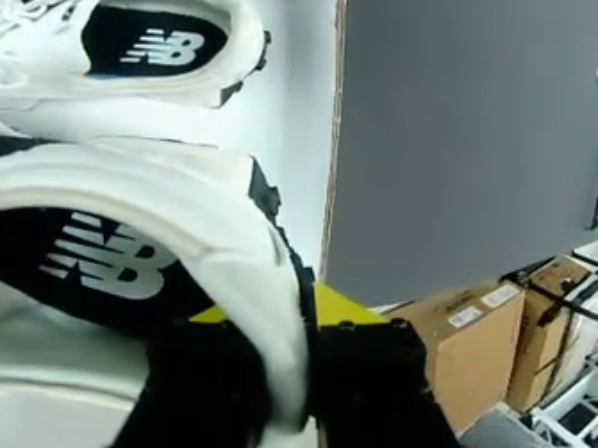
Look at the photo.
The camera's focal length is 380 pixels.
need distance the surface at 511,438 to the surface at 407,66
Answer in centimetres.
roughly 291.3 centimetres
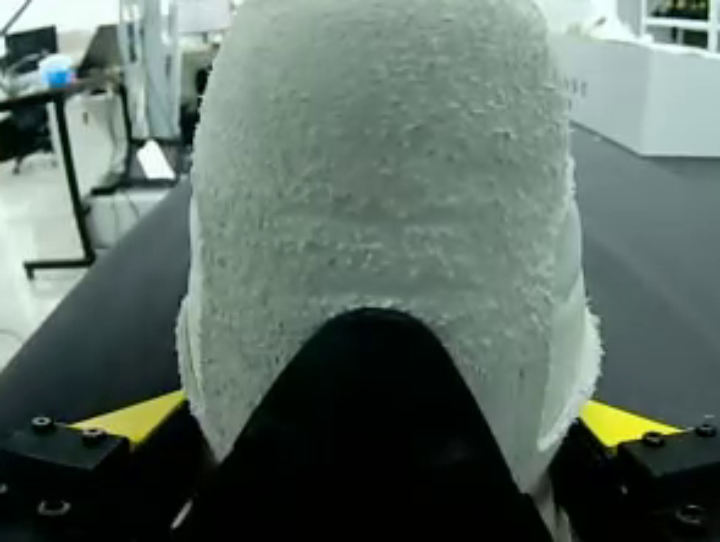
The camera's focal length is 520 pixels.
need distance the surface at 530,74 to the surface at 30,32
Answer in centimetres.
roughly 482.2 centimetres
